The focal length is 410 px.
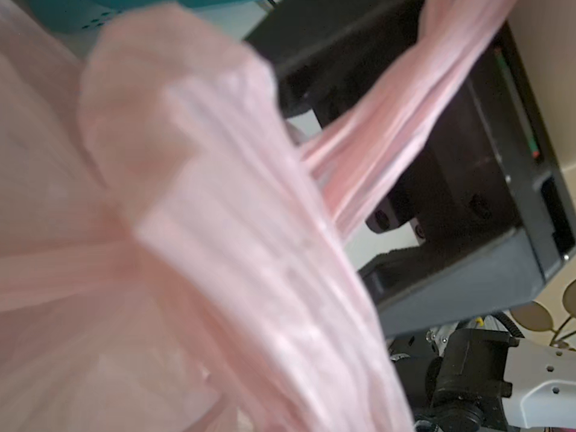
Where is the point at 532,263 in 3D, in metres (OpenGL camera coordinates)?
(0.066, -0.012, -0.098)

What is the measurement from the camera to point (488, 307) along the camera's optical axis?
0.10 meters

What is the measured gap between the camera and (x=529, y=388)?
0.974 ft

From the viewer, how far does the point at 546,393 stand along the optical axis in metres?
0.29

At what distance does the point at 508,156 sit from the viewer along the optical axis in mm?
95

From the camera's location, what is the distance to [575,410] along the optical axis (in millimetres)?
278

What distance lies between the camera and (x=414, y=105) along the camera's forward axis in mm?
82

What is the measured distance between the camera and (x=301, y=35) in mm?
90

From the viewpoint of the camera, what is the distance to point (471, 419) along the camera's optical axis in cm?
32.1

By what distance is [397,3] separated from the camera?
3.63 inches
